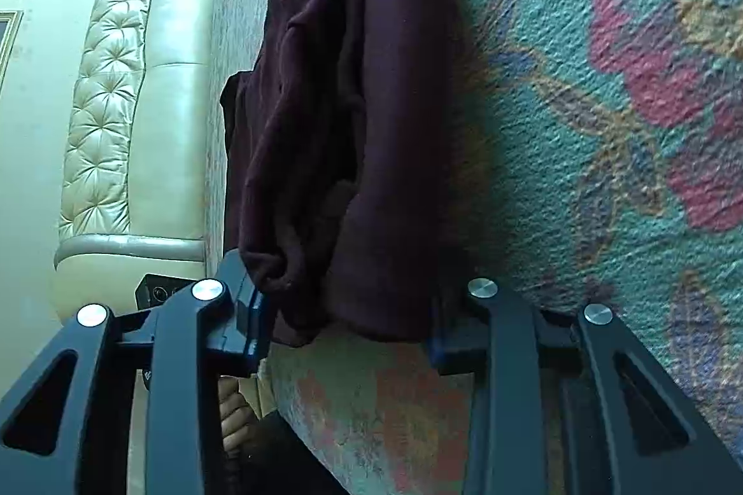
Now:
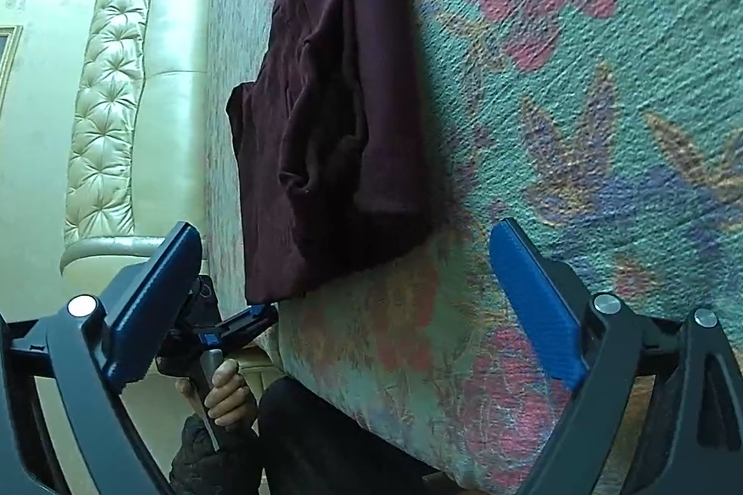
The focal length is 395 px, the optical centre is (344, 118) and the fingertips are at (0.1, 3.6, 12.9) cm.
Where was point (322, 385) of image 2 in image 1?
[321, 454]
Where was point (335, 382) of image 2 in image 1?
[337, 461]
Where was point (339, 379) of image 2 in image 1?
[342, 462]
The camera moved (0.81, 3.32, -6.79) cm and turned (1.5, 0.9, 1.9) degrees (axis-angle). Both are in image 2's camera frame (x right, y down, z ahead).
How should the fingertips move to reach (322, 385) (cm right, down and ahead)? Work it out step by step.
Same point in image 1: (321, 454)
Lens distortion: too large to triangulate
Depth ≈ 26.2 cm
Right of the camera ≈ -1.8 cm
Down from the camera ≈ 21.4 cm
Offset = (right, down, depth) - fingertips = (-1.8, 21.4, 26.2) - (0.1, 3.6, 12.9) = (-1.9, 17.8, 13.3) cm
Would closing now pinch that exact spot? no
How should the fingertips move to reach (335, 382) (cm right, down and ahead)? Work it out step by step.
Same point in image 1: (337, 461)
Lens distortion: too large to triangulate
Depth ≈ 23.9 cm
Right of the camera ≈ -0.6 cm
Down from the camera ≈ 19.1 cm
Offset = (right, down, depth) - fingertips = (-0.6, 19.1, 23.9) - (0.1, 3.6, 12.9) = (-0.7, 15.5, 11.0) cm
Would closing now pinch that exact spot? no
